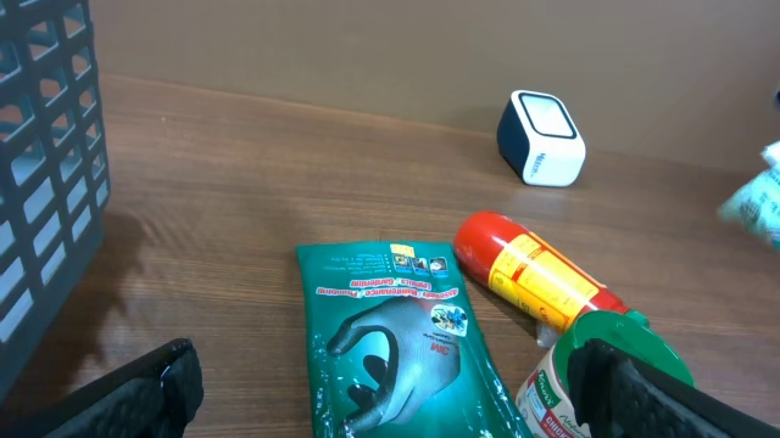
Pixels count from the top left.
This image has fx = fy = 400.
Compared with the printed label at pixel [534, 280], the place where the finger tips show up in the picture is lower.
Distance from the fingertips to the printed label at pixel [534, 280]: 0.23 m.
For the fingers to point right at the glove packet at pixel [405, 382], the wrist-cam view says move down.
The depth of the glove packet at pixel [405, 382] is 0.25 m.
